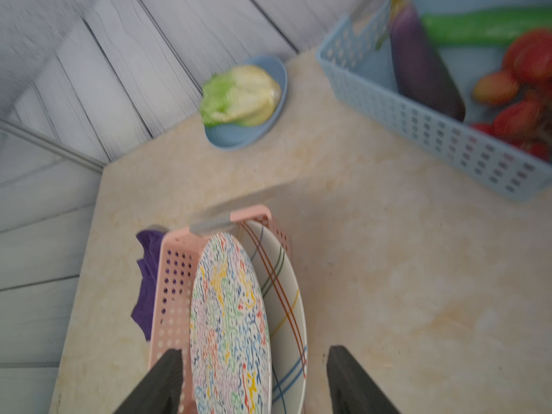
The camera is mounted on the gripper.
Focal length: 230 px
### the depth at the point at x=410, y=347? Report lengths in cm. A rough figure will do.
26 centimeters

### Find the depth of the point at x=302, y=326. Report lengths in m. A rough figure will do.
0.22 meters

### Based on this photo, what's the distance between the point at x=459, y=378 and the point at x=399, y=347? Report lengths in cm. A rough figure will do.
5 centimeters

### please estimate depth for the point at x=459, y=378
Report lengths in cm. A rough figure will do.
24 centimeters

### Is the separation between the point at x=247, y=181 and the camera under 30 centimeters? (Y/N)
N

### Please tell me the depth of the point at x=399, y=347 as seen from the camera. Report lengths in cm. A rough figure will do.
26 centimeters

